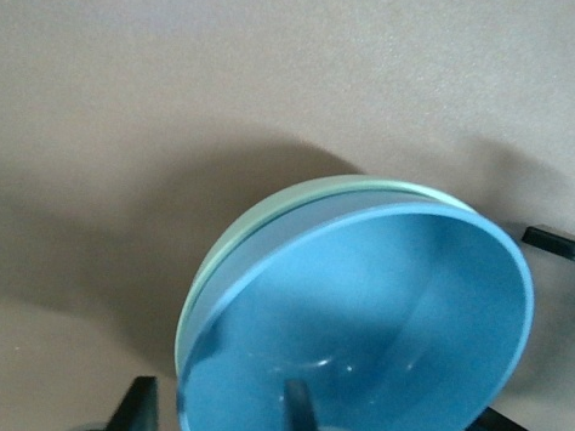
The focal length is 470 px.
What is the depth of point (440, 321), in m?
0.207
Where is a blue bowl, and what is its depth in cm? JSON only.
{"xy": [383, 295], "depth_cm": 21.9}
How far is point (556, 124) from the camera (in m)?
0.213
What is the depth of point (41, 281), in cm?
21.2
